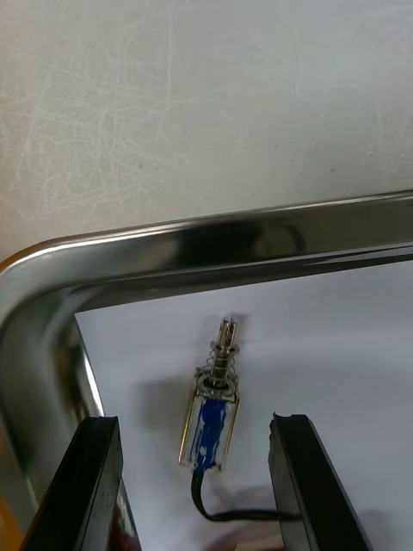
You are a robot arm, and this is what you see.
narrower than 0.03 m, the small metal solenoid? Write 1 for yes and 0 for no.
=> 1
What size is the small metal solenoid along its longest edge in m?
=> It measures roughly 0.05 m.
